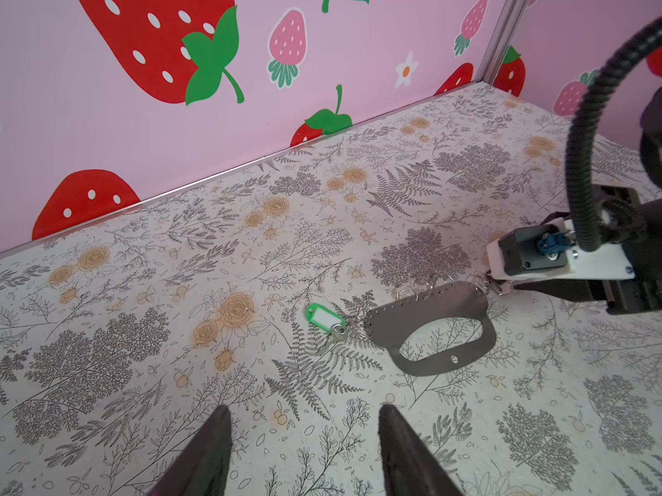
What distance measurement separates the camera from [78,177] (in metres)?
0.375

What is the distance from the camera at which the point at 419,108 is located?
63.5 centimetres

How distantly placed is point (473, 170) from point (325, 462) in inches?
18.56

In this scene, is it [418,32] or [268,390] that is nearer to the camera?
[268,390]

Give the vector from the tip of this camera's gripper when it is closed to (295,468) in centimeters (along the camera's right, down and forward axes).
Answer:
(-2.2, 12.5, 14.1)

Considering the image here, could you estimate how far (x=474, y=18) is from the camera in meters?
0.643

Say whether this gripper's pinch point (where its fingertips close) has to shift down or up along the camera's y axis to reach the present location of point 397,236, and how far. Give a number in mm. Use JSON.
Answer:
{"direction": "up", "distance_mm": 69}

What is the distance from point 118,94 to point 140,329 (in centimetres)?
29.0

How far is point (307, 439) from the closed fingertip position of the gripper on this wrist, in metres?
0.190

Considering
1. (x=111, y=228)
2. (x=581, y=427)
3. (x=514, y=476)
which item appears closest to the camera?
(x=514, y=476)

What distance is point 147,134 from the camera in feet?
1.301

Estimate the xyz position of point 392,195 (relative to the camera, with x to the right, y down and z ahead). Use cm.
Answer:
(9.5, -7.6, 45.7)

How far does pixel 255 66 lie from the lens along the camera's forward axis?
435mm

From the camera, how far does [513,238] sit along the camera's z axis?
0.237 meters

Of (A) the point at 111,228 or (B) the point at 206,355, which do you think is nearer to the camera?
(B) the point at 206,355

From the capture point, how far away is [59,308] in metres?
0.306

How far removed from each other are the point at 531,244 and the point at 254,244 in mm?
303

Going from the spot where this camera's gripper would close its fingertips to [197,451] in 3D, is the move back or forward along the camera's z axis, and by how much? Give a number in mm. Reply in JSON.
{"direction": "back", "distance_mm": 23}

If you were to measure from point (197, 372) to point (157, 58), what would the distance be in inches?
14.79

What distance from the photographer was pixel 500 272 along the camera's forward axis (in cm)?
24.7

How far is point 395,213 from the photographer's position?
0.433m

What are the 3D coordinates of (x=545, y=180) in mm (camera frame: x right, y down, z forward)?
(349, -102, 495)

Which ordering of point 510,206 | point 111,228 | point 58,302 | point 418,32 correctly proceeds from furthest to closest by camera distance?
1. point 418,32
2. point 510,206
3. point 111,228
4. point 58,302

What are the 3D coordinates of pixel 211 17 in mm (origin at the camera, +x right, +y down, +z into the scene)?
(-160, -285, 368)

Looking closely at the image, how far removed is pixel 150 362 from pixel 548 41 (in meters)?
0.918

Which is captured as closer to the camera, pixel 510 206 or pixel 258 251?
pixel 258 251

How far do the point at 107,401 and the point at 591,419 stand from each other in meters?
0.466
